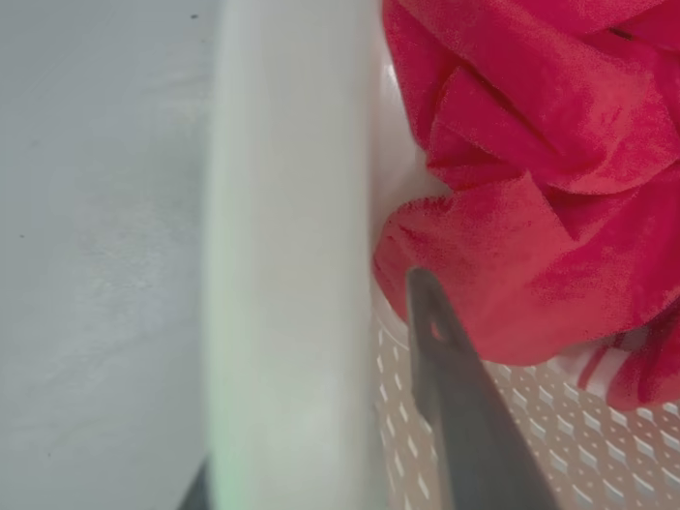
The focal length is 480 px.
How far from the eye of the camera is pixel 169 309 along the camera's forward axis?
22.2 cm

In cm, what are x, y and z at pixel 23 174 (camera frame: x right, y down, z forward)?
(-13.1, -3.4, 20.6)

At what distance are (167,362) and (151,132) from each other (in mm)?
103

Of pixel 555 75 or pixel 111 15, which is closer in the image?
pixel 555 75

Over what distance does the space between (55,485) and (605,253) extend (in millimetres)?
275

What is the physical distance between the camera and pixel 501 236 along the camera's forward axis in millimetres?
159

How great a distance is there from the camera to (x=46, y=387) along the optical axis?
22.6 cm

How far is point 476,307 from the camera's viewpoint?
6.78 inches

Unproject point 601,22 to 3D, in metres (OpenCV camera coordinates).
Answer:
(0.083, -0.074, 0.142)

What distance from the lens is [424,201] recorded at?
0.184 m

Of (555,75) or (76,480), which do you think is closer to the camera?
(555,75)

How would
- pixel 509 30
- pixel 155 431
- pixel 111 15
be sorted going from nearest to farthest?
pixel 509 30 → pixel 111 15 → pixel 155 431

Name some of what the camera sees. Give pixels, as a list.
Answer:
- white handle (287, 160)

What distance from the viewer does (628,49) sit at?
153 mm

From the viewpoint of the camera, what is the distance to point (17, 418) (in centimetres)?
22.8

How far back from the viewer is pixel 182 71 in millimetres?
196

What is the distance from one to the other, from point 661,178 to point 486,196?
75mm

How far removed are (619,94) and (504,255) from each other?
65 mm
